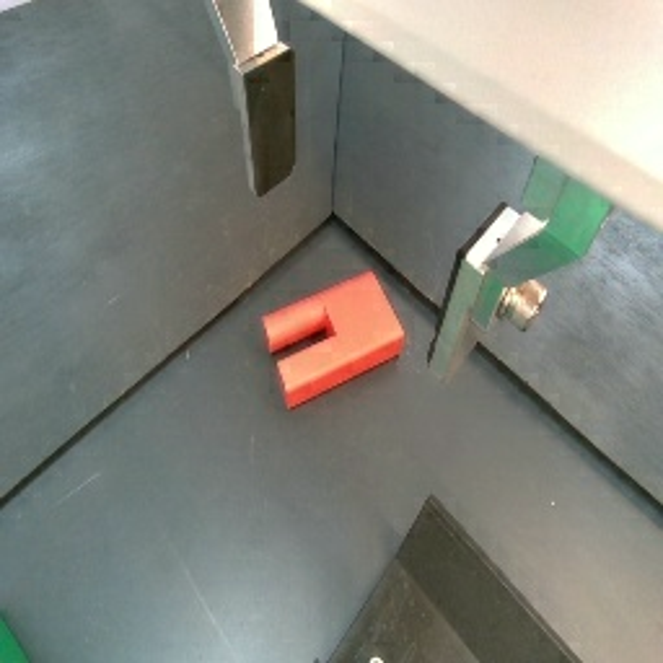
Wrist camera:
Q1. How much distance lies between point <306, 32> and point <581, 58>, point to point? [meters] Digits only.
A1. 0.379

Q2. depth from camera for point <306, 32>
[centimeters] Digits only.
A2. 38.4

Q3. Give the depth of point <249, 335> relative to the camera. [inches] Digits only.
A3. 13.8

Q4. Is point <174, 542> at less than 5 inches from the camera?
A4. no

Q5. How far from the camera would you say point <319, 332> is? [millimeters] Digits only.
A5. 351

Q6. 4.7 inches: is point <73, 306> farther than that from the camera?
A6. yes

